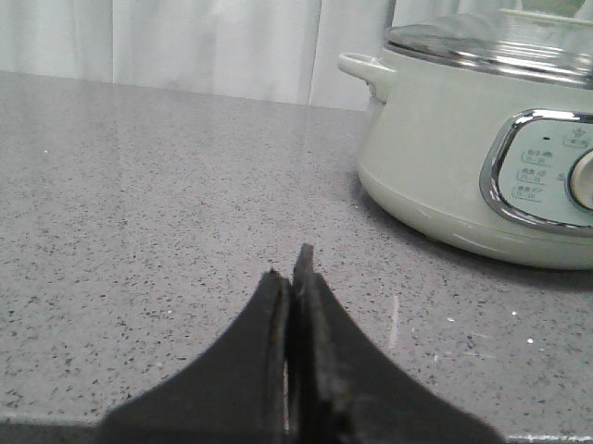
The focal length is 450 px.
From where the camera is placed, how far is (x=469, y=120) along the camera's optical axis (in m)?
0.29

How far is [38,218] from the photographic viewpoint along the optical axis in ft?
1.04

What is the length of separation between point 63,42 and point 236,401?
0.78 m

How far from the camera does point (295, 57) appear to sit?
0.73 meters

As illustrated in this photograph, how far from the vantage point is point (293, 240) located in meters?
0.33

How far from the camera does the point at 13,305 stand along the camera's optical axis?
23.3 cm

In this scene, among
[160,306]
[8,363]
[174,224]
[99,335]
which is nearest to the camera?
[8,363]

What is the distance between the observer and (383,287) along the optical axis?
287 mm

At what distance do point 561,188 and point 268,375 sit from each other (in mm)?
261

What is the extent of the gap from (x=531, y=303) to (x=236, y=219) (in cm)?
21.0

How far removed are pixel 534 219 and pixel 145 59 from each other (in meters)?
0.63

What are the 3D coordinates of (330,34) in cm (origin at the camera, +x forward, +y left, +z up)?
(71.7, -5.2, 26.3)

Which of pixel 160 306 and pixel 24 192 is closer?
pixel 160 306

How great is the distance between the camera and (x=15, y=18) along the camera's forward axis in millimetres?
684

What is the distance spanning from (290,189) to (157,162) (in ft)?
0.44

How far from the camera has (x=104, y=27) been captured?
0.69m

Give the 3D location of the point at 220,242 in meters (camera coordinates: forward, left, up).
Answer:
(0.315, 0.053, -0.029)

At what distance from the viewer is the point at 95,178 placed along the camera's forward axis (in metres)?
0.39

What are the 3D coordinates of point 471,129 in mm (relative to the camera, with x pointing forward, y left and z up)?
(290, -111, 46)

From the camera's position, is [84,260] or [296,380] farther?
[84,260]

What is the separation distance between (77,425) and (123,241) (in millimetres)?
142

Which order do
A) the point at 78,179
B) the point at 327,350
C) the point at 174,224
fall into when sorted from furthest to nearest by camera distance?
the point at 78,179 > the point at 174,224 > the point at 327,350
